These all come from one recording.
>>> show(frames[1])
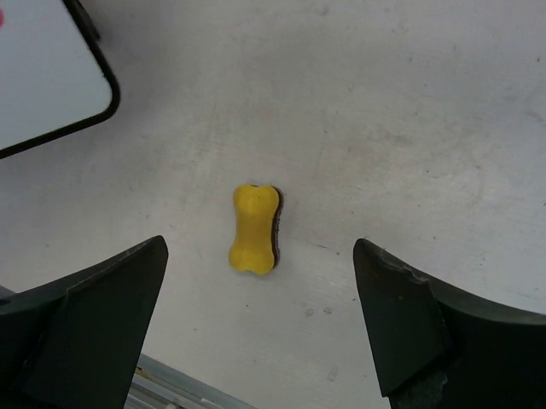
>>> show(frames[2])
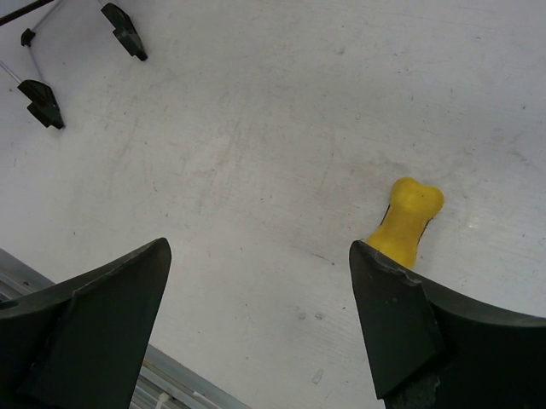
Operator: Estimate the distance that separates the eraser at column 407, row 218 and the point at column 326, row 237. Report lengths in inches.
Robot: approx. 2.8in
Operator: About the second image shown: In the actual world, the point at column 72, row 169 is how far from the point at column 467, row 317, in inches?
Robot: approx. 18.2in
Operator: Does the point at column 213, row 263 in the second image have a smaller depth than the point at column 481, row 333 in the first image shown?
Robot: no
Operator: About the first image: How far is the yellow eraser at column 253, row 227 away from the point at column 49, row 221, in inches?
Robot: approx. 9.8in
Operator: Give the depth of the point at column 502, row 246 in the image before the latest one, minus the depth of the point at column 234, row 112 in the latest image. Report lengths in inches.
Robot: -4.4in
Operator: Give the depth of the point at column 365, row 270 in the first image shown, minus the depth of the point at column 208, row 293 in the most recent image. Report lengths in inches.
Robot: -8.1in
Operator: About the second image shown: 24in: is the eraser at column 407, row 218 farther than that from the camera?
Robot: no
